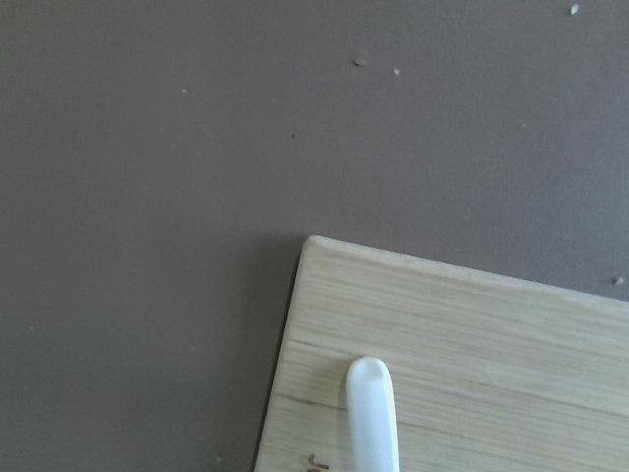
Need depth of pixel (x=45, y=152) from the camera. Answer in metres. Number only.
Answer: 0.196
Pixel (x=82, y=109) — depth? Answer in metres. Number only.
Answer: 0.194
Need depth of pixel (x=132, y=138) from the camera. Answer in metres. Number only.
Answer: 0.194
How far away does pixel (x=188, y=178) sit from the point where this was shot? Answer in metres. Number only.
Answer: 0.194
